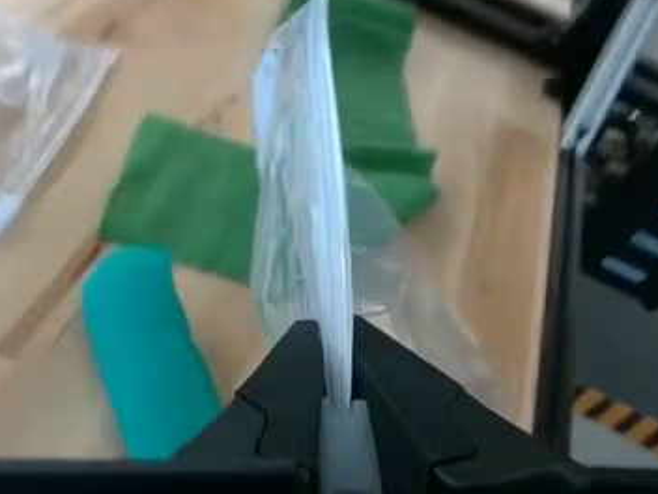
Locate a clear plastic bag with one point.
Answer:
(301,180)

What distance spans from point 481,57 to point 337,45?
0.147m

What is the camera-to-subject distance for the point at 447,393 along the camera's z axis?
7.6 cm

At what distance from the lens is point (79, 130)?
330 mm

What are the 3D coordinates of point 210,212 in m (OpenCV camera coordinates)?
(-0.065, -0.019, 0.327)

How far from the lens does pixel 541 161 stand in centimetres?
46.6

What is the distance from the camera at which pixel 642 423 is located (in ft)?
4.499

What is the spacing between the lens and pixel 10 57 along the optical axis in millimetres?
338

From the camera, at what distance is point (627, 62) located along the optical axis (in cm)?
48.6

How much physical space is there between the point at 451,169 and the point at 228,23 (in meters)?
0.195

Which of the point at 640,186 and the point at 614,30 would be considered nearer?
the point at 614,30

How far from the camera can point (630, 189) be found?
604 mm

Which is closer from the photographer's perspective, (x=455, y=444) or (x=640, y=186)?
(x=455, y=444)

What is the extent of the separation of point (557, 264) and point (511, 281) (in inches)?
1.71

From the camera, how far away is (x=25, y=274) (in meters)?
0.266

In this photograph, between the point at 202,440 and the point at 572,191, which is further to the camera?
the point at 572,191

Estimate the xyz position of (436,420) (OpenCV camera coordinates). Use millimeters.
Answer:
(12, 19, 69)

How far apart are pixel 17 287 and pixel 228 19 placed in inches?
10.73
